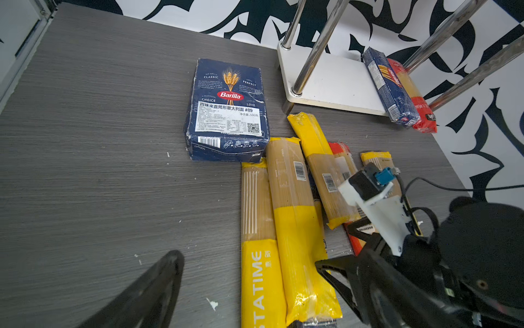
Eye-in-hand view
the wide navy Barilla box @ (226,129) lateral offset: Left 2.8 in.
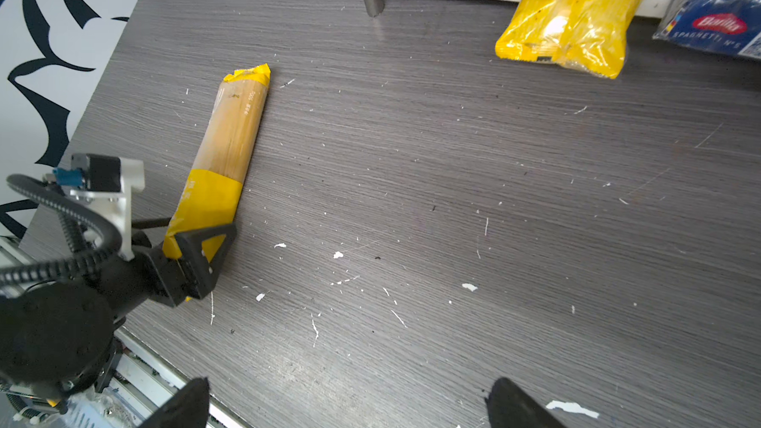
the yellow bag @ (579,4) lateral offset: Right 6.4 in.
